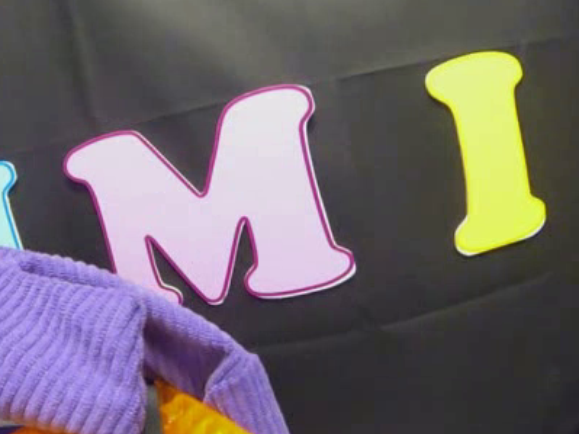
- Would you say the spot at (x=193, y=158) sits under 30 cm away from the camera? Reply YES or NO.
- NO
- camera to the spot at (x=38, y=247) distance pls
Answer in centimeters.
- 57 cm
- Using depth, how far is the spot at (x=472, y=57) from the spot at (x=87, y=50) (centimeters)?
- 55 cm
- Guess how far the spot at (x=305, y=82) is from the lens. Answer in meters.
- 0.58 m
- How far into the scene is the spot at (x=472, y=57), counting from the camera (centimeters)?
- 59 cm
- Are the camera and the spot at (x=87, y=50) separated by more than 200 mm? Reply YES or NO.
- YES
